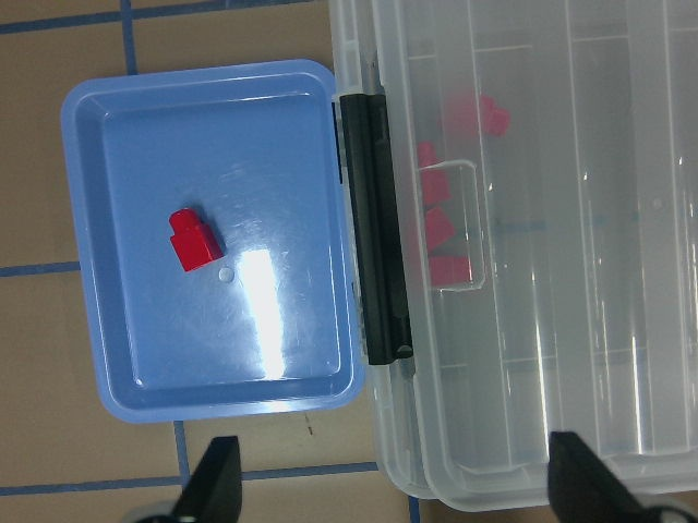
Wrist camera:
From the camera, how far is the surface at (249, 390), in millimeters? 518
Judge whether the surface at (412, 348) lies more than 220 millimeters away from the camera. Yep.
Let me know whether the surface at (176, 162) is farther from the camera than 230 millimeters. Yep.
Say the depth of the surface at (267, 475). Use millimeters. 537
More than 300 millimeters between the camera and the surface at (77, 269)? Yep.
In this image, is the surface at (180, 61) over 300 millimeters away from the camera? Yep.
